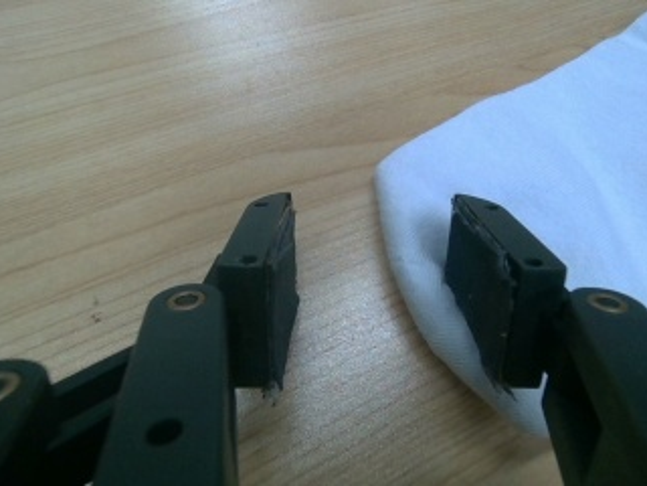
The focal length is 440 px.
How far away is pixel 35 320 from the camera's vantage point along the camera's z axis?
104 mm

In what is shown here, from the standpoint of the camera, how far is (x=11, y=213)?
117 mm

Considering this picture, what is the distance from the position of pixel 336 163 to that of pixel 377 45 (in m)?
0.054

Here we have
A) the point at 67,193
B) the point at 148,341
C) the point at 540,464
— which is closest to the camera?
the point at 148,341

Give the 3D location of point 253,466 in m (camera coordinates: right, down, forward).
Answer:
(-0.014, 0.046, 0.090)

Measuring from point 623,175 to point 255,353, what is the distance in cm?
11.5

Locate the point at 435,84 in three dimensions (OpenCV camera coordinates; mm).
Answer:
(37, -53, 143)

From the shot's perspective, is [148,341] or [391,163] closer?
[148,341]

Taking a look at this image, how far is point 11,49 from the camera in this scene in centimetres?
14.5

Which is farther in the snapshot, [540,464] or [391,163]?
[391,163]

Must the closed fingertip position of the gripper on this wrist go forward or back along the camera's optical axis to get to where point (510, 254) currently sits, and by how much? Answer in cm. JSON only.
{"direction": "back", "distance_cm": 3.3}

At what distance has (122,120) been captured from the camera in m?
0.133

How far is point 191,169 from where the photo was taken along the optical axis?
0.125 metres

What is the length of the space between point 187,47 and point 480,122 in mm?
99

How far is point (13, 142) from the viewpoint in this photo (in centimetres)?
12.8

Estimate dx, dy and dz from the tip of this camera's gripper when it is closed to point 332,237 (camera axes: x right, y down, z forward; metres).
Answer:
(-0.007, 0.003, 0.008)

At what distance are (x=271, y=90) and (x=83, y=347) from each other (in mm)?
90

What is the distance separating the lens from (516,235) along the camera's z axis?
0.259 feet

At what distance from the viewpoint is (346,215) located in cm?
11.9

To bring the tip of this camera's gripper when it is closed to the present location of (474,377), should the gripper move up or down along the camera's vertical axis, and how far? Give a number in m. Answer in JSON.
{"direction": "down", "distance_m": 0.034}

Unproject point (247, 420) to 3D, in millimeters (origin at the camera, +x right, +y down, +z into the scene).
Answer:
(-16, 38, 94)

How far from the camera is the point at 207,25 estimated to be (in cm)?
15.4

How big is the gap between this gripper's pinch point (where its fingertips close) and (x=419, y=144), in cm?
3.7

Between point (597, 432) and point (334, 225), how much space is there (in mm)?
74

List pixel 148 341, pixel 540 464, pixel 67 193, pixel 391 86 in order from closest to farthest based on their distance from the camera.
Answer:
pixel 148 341, pixel 540 464, pixel 67 193, pixel 391 86

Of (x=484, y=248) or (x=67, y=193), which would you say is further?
(x=67, y=193)

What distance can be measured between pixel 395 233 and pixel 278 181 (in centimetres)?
3.7
